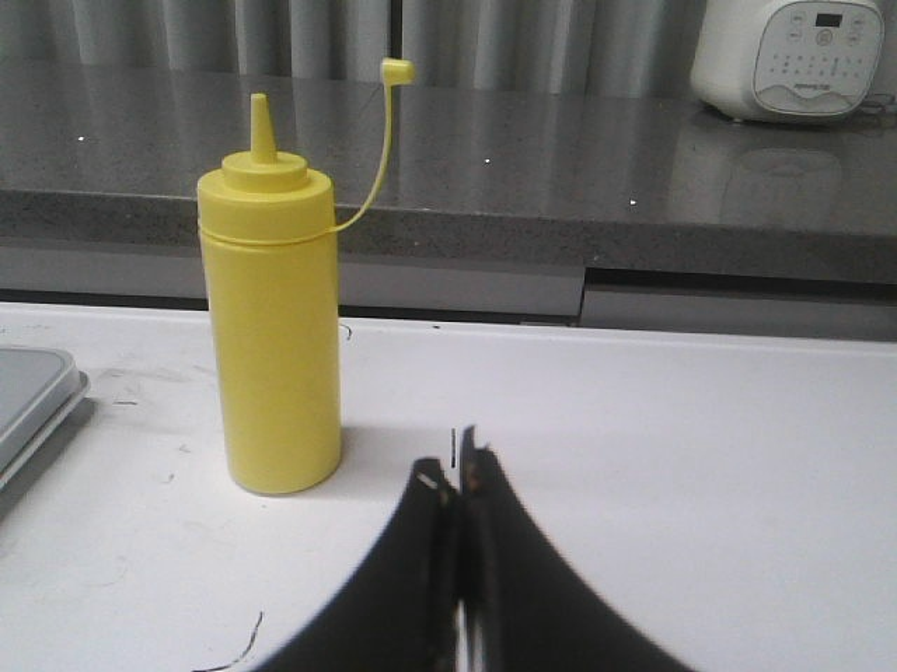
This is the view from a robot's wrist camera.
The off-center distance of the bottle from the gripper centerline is 3 inches to the left.
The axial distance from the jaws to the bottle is 8 inches.
